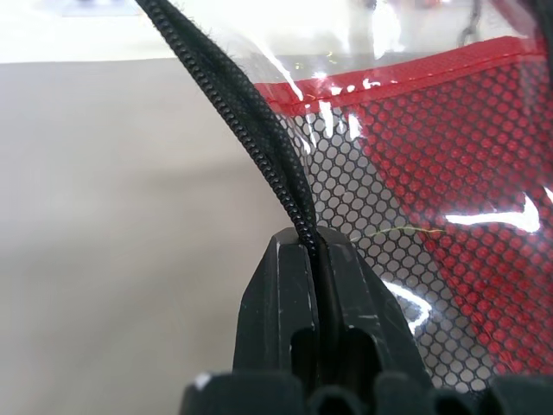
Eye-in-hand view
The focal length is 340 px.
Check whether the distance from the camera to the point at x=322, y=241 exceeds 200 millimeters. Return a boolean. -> False
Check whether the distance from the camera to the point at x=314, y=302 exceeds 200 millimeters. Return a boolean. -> False
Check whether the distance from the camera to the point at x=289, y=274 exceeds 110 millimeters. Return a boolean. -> False
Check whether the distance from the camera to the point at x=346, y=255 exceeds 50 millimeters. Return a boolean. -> True
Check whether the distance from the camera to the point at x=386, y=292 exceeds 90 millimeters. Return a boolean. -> False
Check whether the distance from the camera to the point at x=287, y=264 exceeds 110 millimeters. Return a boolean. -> False
